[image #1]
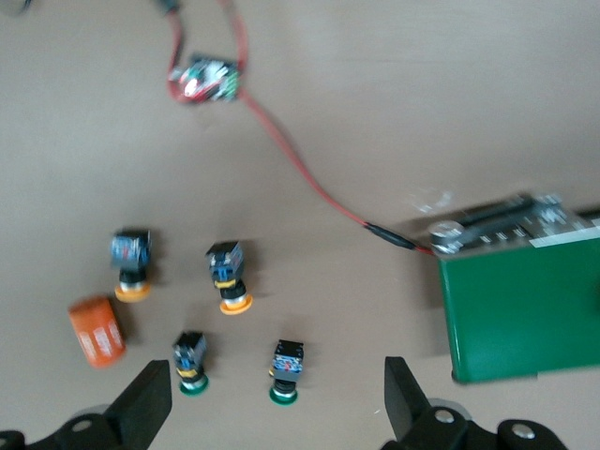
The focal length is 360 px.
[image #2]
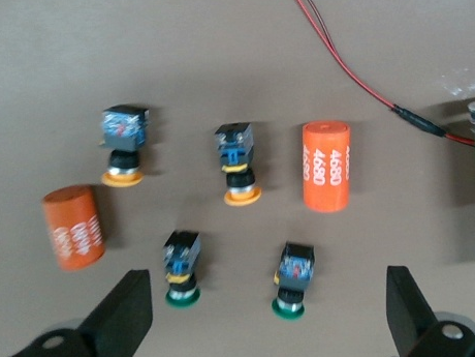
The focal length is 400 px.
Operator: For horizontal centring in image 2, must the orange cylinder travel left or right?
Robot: left
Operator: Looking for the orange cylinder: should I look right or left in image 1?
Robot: left
